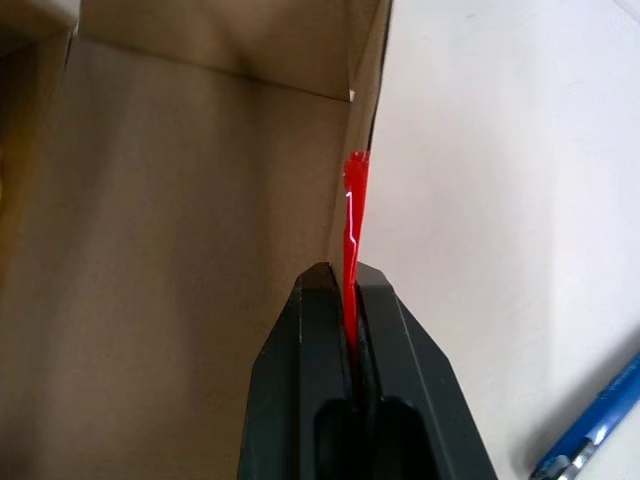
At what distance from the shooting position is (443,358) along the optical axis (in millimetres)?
63

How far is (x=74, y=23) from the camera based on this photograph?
143mm

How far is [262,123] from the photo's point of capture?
15.3 centimetres

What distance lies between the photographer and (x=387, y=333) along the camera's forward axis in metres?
0.063

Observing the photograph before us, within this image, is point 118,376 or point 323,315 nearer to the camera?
point 323,315

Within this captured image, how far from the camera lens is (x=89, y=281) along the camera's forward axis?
0.459ft

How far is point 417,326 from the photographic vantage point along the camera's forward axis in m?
0.066

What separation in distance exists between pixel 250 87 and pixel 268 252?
0.062 meters

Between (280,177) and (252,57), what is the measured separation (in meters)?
0.044

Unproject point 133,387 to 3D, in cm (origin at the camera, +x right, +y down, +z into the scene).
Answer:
(-6.2, 5.1, 13.5)

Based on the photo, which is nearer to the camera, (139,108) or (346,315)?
(346,315)

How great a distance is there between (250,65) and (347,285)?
10.3 cm

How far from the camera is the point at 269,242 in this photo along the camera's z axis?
15.1cm

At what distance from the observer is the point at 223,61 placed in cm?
13.9

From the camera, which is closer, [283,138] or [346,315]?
[346,315]

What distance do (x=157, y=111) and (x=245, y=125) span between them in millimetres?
34

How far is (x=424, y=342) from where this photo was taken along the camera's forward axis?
2.51 inches

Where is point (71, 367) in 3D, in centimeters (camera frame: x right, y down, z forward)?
(-8.2, 4.3, 13.2)

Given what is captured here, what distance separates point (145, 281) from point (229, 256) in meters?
0.031

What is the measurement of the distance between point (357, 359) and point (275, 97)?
0.113 meters

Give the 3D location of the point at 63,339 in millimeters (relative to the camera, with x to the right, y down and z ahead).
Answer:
(-86, 35, 134)
